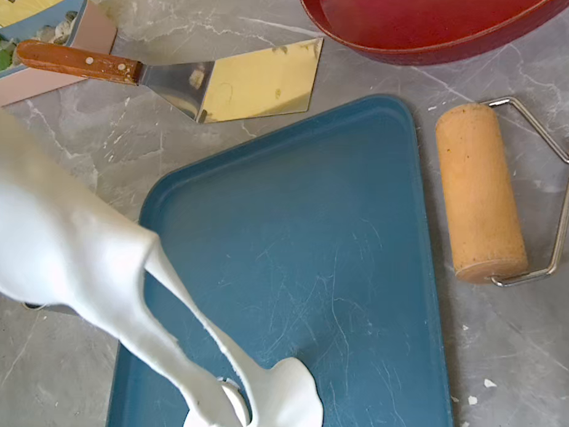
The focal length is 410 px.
### Roughly how much farther back than pixel <547, 413> is pixel <47, 331>? No need to be exact. Write numbers in words.
twenty-eight centimetres

### What's the range from the camera to pixel <499, 290>? No need to be exact. Write numbers in words.
twenty-two centimetres

### Give me the range from the camera to pixel <373, 280>. No need to be exact. Write numbers in words.
twenty-seven centimetres

### Could you estimate how far pixel <473, 73> is from the camera? No need to be exact. Write numbers in words.
twenty-eight centimetres

### So how far is pixel <373, 280> from pixel <49, 413>? No need to be exact. Write numbers in words.
thirty-three centimetres

### Check whether the distance from the camera to pixel <49, 413> exceeds 70 centimetres.
no

